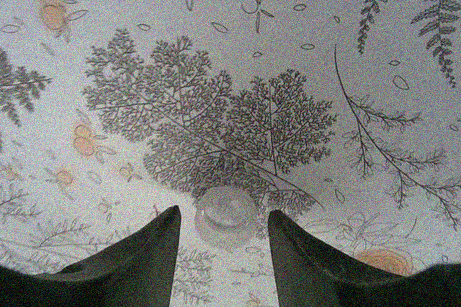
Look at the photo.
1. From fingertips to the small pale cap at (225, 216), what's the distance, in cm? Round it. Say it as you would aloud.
two centimetres
